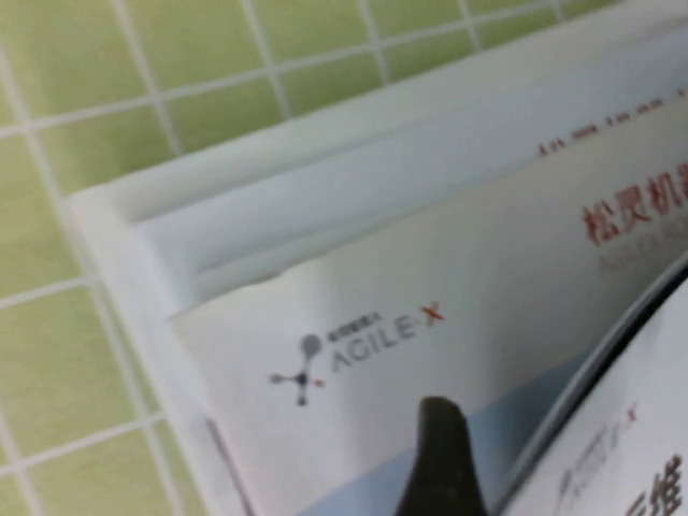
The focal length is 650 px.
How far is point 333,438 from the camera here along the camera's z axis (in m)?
0.178

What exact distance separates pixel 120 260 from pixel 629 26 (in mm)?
197

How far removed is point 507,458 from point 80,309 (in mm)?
144

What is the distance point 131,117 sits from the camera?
22.0 centimetres

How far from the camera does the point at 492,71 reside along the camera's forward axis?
22.1 cm

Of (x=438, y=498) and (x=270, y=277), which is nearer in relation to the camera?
(x=438, y=498)

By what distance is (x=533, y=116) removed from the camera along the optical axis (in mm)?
217

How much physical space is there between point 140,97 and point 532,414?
163 mm

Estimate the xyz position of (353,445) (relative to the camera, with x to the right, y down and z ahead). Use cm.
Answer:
(0.5, 5.0, 18.0)

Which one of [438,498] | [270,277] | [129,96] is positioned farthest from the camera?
[129,96]

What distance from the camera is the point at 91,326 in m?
0.217

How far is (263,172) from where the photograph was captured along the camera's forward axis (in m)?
0.200

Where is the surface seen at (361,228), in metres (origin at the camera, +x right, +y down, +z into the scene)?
(0.008, -0.011, 0.195)

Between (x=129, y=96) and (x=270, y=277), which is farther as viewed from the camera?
(x=129, y=96)

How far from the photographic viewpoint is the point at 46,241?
21.3 centimetres

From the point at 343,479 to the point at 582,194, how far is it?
11.6 cm

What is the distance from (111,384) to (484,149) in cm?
14.6

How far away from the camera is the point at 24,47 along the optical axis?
209 millimetres

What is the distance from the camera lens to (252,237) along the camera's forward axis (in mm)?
187

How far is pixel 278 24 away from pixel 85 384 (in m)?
0.142

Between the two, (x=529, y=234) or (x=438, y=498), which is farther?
(x=529, y=234)

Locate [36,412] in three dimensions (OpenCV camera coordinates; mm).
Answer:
(-97, 48, 213)

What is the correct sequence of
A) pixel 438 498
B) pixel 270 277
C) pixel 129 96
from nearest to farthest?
pixel 438 498 < pixel 270 277 < pixel 129 96
